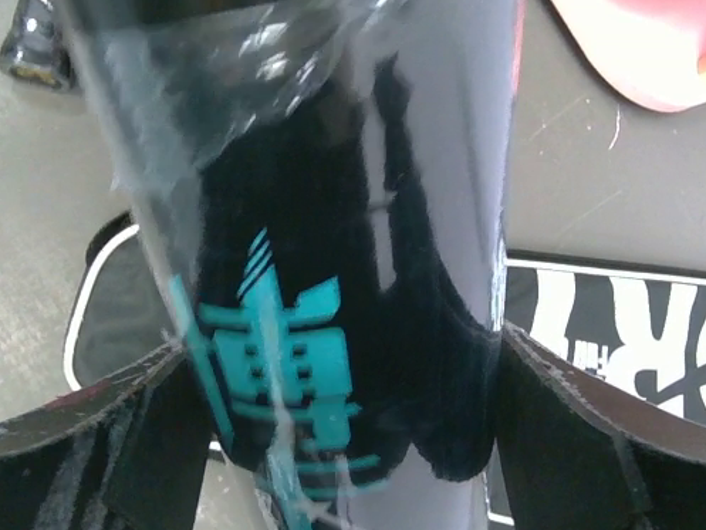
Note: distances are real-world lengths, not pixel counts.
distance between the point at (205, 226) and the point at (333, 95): 27 millimeters
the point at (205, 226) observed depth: 80 millimeters
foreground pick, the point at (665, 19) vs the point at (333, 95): the point at (333, 95)
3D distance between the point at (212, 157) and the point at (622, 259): 393 millimeters
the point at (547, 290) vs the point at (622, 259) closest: the point at (547, 290)
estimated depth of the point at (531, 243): 372 millimeters
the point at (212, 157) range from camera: 74 millimeters
